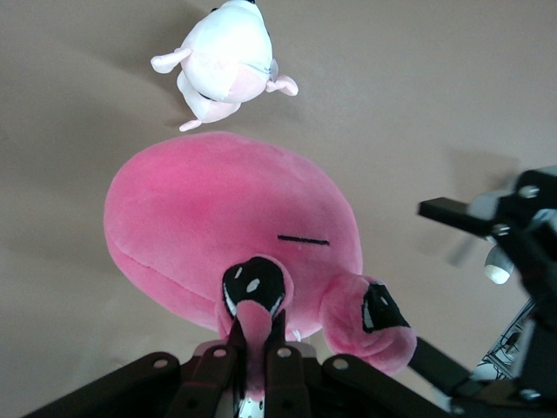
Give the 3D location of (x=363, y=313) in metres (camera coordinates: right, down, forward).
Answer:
(0.040, 0.049, 0.163)

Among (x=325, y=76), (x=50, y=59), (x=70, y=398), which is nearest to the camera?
(x=70, y=398)

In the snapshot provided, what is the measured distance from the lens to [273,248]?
0.604ft

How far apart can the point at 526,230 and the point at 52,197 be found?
584 mm

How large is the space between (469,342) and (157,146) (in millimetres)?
1110

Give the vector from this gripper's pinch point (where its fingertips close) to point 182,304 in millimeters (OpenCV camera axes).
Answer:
(-45, -11, 23)

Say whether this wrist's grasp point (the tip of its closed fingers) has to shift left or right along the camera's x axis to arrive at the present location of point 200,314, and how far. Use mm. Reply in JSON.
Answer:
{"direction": "left", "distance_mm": 34}

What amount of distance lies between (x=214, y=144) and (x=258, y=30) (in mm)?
218

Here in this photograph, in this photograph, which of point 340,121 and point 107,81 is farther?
point 340,121

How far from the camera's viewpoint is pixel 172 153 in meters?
0.210

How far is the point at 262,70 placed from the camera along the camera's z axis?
381mm

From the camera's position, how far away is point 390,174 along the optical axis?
67.8 cm

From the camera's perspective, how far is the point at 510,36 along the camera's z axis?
64.3cm

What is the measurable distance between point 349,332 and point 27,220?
537 millimetres

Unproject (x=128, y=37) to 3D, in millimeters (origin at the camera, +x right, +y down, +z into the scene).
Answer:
(-207, -238, 454)

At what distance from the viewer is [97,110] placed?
0.476 meters

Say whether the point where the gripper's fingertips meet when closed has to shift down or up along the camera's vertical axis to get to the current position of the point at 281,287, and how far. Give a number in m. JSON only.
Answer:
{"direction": "up", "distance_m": 0.028}

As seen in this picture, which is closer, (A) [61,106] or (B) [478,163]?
(A) [61,106]

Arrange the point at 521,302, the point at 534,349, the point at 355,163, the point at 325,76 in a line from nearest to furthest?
the point at 534,349, the point at 325,76, the point at 355,163, the point at 521,302

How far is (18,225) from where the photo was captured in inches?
19.69

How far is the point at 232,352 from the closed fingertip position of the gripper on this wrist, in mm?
47

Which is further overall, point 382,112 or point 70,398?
point 382,112

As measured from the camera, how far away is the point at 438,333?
3.075 ft

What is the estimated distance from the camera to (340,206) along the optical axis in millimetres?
206

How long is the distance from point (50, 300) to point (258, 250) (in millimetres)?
543

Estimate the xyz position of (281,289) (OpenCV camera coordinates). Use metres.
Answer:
(0.000, 0.035, 0.155)

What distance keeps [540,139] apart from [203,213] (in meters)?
0.889
